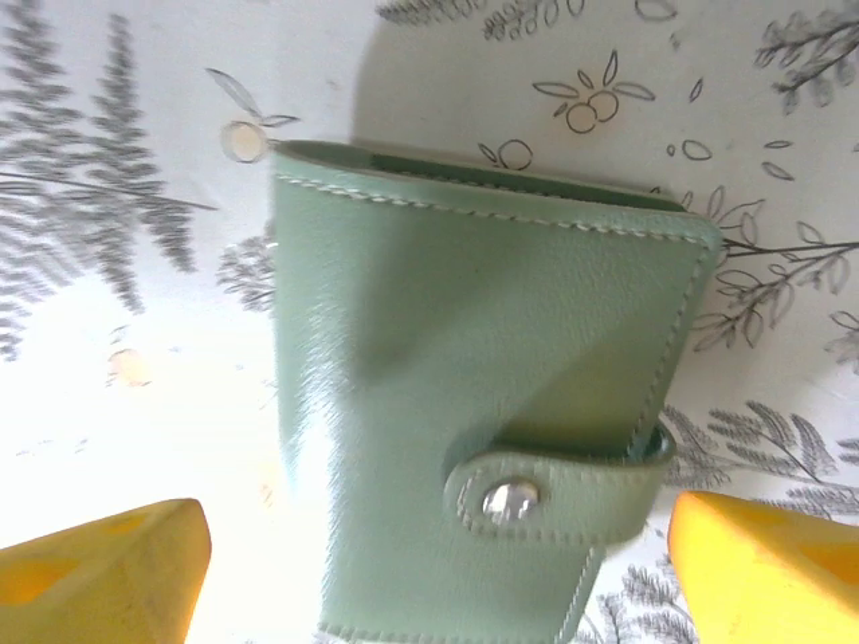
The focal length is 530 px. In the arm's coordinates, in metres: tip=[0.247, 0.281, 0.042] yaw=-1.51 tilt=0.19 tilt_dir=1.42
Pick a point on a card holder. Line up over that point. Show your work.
Card holder: pixel (470, 389)
Spot straight below the gripper: (442, 510)
Error right in the image ≈ 0.004 m
Error up in the image ≈ 0.024 m
Image right, in the arm's axes = (cos(yaw), sin(yaw)) = (cos(-1.51), sin(-1.51)) = (0.061, -0.998)
Image up, in the arm's axes = (-sin(yaw), cos(yaw)) = (0.998, 0.061)
Move = error right × image right + error up × image up = 0.004 × (0.061, -0.998) + 0.024 × (0.998, 0.061) = (0.024, -0.003) m
Target = tip + move = (0.247, 0.281) + (0.024, -0.003) = (0.271, 0.278) m
Distance to move = √(0.024² + (-0.003)²) = 0.024 m
Lined up already (within 0.02 m)? 0.024 ≥ 0.02, so no
